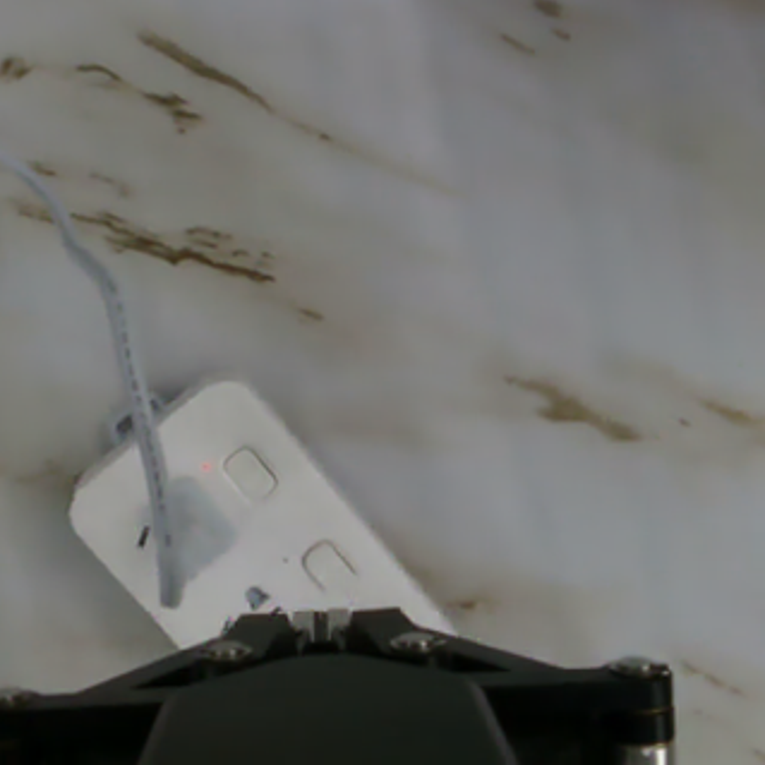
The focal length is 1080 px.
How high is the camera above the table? 0.383 meters.
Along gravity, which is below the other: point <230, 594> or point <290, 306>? Point <290, 306>.
